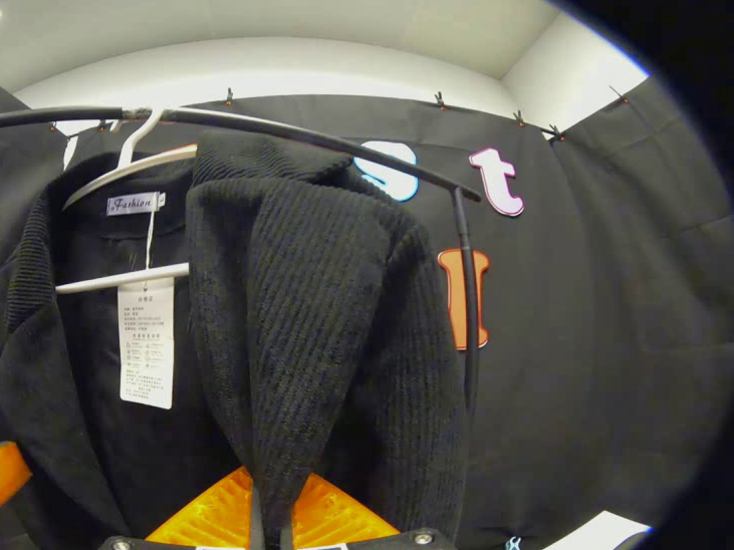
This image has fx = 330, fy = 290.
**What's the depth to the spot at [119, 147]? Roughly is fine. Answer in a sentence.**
The photo places the spot at [119, 147] at a depth of 35 inches.

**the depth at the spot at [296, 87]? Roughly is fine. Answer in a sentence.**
In this image, the depth of the spot at [296, 87] is roughly 42 inches.

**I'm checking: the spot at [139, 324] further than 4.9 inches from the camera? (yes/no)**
Yes.

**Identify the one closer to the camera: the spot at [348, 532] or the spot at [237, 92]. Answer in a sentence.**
Of the spot at [348, 532] and the spot at [237, 92], the lower depth value goes to the spot at [348, 532].

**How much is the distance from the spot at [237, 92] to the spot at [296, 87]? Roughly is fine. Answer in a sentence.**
Measured in 3D, the distance from the spot at [237, 92] to the spot at [296, 87] is 10 inches.

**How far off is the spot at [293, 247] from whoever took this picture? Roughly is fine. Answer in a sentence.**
The distance from the camera to the spot at [293, 247] comes out to 5 inches.

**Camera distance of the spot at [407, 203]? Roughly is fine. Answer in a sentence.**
The estimated depth of the spot at [407, 203] from the camera is 35 inches.

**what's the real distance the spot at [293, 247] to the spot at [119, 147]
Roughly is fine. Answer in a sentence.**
distance from the spot at [293, 247] to the spot at [119, 147] is roughly 52 inches

